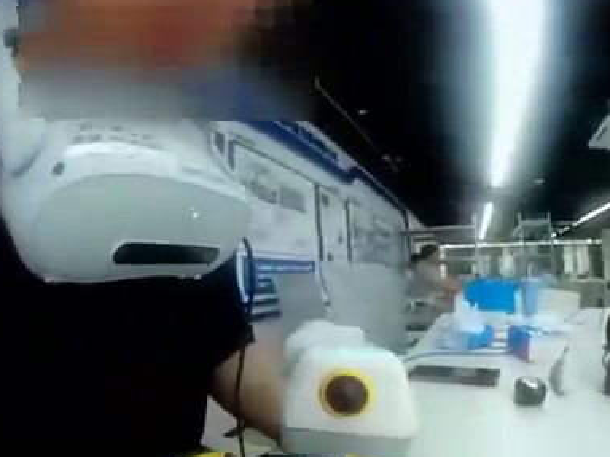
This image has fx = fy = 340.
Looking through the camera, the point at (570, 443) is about 216 mm away.
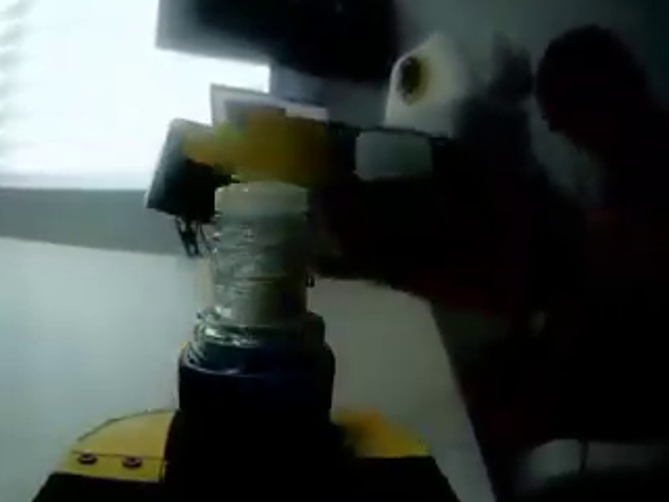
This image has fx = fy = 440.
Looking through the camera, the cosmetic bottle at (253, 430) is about 92 mm away.
